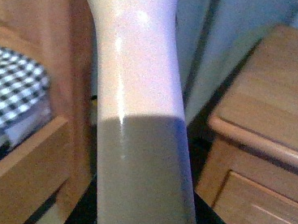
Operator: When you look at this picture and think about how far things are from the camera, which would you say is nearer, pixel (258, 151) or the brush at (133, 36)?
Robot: brush at (133, 36)
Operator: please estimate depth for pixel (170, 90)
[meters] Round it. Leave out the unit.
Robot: 0.09
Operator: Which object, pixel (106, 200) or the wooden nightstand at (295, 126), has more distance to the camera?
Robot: wooden nightstand at (295, 126)
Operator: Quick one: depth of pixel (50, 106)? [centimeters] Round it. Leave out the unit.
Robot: 49
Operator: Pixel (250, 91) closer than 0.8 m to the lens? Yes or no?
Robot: Yes
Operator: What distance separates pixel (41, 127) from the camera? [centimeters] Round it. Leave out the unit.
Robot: 47
